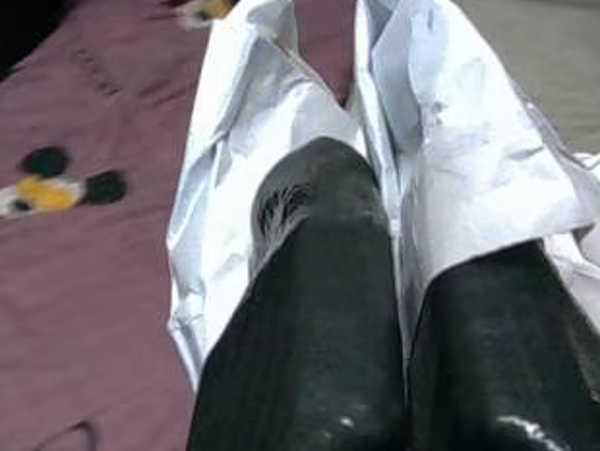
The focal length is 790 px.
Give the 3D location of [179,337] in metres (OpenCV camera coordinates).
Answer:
(-0.016, 0.015, 0.108)

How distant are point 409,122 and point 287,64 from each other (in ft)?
0.076

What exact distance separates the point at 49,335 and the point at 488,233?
2.042 feet

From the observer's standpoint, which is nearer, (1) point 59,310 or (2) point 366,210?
(2) point 366,210

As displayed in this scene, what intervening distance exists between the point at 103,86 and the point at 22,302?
36.0 centimetres

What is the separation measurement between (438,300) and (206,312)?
4.3 cm

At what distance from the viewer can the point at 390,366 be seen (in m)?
0.062

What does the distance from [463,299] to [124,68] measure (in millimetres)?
966

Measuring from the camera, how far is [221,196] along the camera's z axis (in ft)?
0.354

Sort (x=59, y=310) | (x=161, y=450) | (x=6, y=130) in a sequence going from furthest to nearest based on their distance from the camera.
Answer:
(x=6, y=130) → (x=59, y=310) → (x=161, y=450)

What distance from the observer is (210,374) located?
0.067 metres

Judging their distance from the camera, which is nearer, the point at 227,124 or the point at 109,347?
the point at 227,124

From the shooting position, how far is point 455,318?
2.55 inches

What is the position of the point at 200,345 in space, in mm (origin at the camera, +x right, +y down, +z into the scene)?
(-13, 15, 103)

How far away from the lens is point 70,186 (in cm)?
80.9

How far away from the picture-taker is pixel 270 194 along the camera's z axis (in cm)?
9.6

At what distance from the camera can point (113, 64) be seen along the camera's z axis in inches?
38.89

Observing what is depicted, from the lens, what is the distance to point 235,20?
0.383 feet

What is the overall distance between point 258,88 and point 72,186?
2.399 ft

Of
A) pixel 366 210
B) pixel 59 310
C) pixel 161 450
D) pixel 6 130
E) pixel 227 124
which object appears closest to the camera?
pixel 366 210

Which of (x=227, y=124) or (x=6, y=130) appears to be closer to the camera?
(x=227, y=124)

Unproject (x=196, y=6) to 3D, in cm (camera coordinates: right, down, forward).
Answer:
(-15.2, -32.2, 114.1)

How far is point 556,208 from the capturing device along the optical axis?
0.070m
